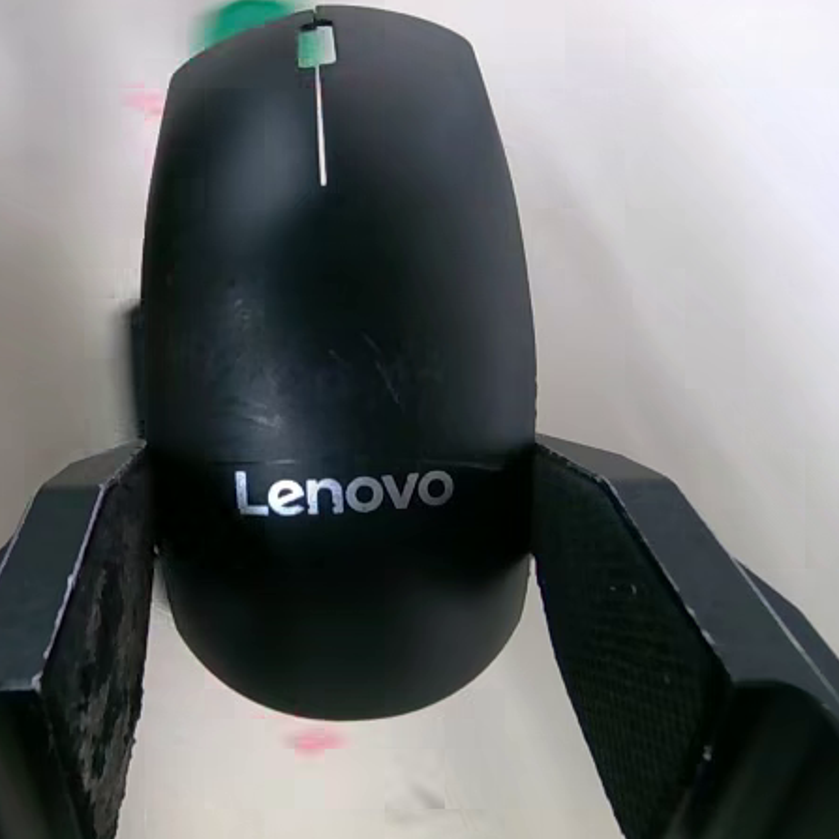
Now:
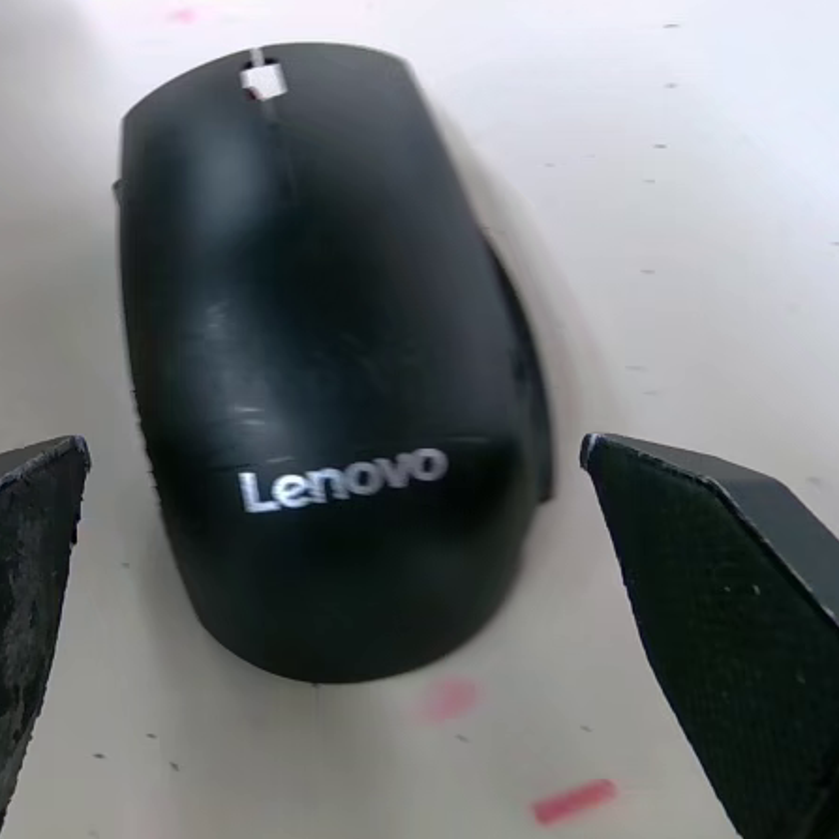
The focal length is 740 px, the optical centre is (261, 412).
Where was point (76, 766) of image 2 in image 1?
hidden
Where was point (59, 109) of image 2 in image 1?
[71, 234]
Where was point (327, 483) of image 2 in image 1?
moved
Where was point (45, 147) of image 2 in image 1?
[60, 267]
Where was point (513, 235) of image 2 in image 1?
hidden
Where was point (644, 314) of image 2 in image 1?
hidden
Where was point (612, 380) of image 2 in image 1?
hidden
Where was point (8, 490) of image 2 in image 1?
on the gripper
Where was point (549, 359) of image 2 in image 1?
hidden
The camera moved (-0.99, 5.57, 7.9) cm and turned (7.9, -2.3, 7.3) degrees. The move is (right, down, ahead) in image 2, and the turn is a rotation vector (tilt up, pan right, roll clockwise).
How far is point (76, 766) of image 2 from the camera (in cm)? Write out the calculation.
In image 1: hidden, so can't triangulate
Depth by eye ~ 9.8 cm
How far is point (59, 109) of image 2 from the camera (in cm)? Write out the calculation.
In image 1: (71, 234)
Lens distortion: small
With the camera's turn undone = (71, 234) rotated by (-7.9, 2.3, -7.3) degrees = (92, 363)
Shift in y = 363 - 109 = 254 px
Pixels from centre = 363 - 412 = -49 px
Depth = (focal length * move down - pixels from centre * move ahead) / shift = (740 * 5.57 - (-49) * 7.9) / 254 = (4121.8 - (-387.1)) / 254 = 4508.9 / 254 = 17.8 cm
